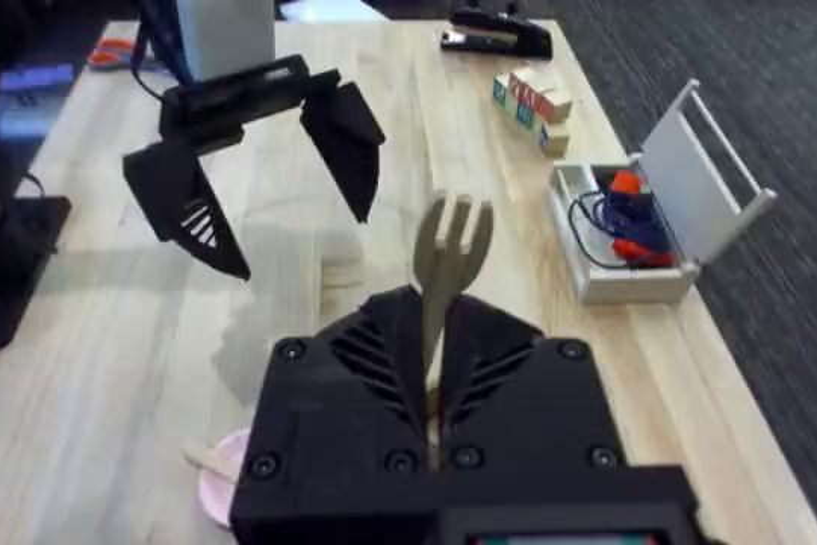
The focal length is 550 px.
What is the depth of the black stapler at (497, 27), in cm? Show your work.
Actual size ≈ 15.6 cm
Edges: (451, 23), (548, 32)
Apparent size = √((548 - 451)² + (32 - 23)²) = 97 px
Distance = focal length × actual size / apparent size = 550 × 15.6 / 97 = 88.5 cm
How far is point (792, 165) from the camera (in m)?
2.19
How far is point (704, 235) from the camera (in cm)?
54.7
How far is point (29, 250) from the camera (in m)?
0.56
